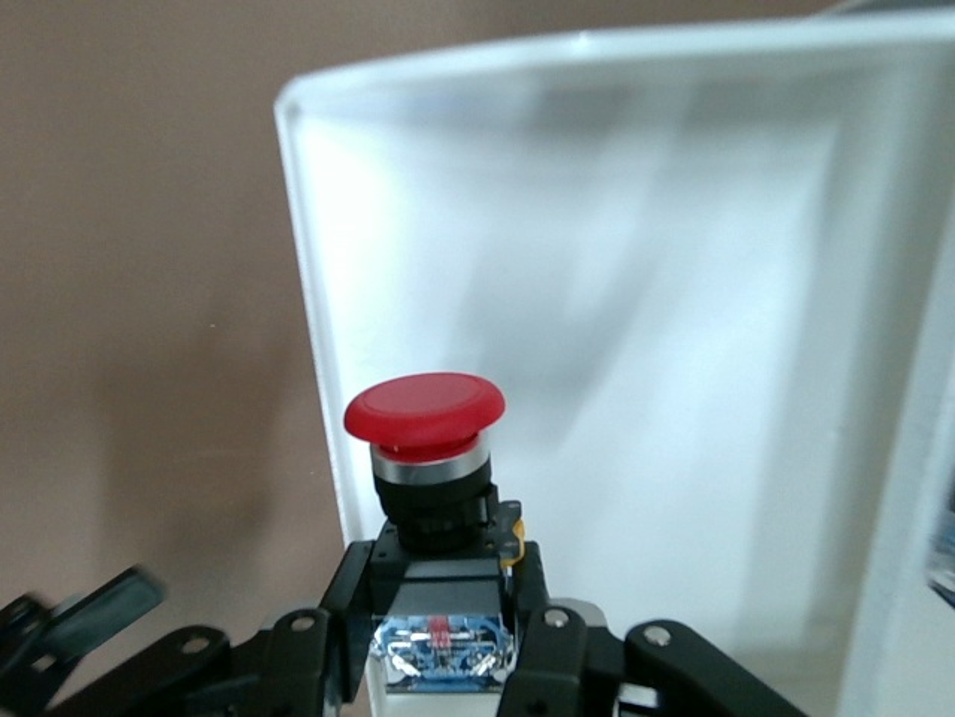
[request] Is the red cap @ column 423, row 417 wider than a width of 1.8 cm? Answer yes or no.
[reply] yes
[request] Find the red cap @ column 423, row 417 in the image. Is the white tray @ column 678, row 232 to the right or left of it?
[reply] right
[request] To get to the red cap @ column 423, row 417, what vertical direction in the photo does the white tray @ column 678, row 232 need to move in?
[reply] down
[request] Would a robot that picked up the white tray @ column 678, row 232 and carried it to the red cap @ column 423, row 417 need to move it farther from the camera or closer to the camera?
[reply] closer
